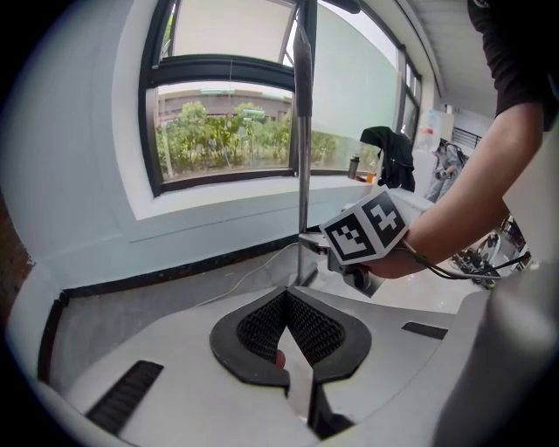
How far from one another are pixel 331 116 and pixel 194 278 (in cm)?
148.3

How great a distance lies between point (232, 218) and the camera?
0.572 m

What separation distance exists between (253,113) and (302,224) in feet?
2.690

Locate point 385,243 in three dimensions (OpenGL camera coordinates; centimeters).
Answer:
(10.2, -2.1, -11.3)

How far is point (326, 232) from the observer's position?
16.3 centimetres

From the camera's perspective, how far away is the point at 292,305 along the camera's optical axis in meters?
0.091

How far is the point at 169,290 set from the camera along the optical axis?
501mm

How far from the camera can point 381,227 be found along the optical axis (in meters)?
0.116

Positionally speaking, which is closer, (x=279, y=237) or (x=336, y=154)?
(x=279, y=237)

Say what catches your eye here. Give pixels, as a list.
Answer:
- broom (303, 174)
- window (227, 131)

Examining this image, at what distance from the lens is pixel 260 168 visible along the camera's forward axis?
0.859 metres

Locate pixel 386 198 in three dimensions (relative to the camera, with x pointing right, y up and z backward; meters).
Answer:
(0.113, 0.026, -0.124)

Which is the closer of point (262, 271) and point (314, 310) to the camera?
point (314, 310)

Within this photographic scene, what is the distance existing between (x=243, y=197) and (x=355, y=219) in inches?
20.03

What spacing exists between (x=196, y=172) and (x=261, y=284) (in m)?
0.746

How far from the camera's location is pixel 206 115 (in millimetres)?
565

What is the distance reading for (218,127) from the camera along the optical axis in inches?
24.98

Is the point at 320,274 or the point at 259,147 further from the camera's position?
the point at 259,147
